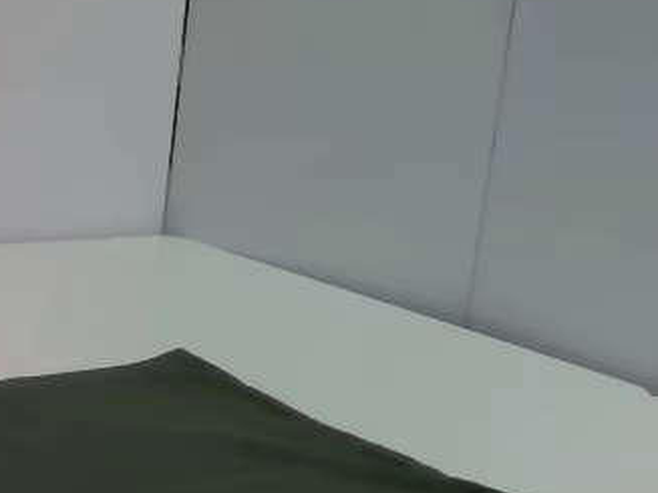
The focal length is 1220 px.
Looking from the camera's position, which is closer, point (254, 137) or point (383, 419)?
point (383, 419)

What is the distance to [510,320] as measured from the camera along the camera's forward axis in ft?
3.427

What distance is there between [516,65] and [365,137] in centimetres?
16.9

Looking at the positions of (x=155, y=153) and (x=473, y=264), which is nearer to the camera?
(x=473, y=264)

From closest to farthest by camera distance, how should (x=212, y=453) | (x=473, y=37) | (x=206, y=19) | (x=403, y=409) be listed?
(x=212, y=453) → (x=403, y=409) → (x=473, y=37) → (x=206, y=19)

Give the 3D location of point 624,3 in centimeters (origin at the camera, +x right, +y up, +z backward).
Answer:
(23.1, 19.0, -95.4)

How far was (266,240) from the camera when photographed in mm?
1206

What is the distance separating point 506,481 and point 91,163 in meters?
0.630

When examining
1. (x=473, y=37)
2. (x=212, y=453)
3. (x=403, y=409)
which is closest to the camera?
(x=212, y=453)

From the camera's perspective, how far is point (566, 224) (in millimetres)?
1002

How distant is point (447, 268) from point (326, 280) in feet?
0.449

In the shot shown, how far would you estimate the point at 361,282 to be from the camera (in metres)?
1.141

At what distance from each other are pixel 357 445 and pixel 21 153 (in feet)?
1.783

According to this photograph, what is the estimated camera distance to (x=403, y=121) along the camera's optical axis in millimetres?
1095

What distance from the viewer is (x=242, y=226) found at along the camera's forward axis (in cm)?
122.2

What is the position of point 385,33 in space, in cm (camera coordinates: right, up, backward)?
(5.1, 19.2, -109.9)

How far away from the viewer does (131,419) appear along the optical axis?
724 millimetres

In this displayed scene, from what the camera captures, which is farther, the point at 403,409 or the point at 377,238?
the point at 377,238

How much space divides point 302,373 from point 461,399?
0.372 ft

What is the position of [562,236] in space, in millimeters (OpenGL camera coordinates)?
(192, 8, -1004)

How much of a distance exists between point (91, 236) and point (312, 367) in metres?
0.411

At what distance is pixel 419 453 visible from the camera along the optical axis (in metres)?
0.732

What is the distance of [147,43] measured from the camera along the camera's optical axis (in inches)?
47.78
